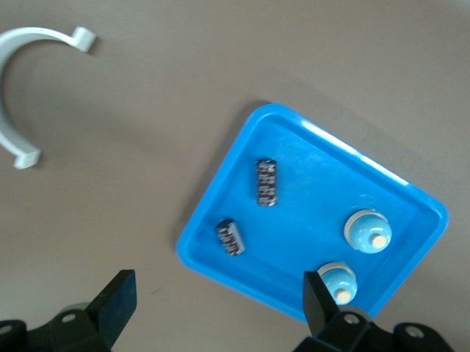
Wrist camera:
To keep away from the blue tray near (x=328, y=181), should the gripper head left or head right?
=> left
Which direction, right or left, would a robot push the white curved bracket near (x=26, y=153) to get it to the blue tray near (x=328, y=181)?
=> right
